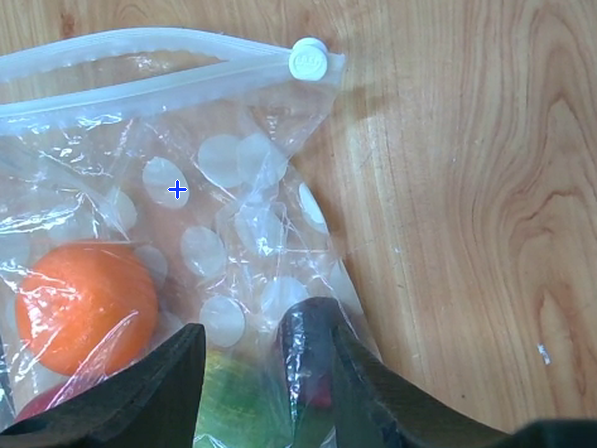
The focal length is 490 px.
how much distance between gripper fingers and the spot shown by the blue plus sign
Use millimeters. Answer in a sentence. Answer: The spot shown by the blue plus sign is 163 millimeters away.
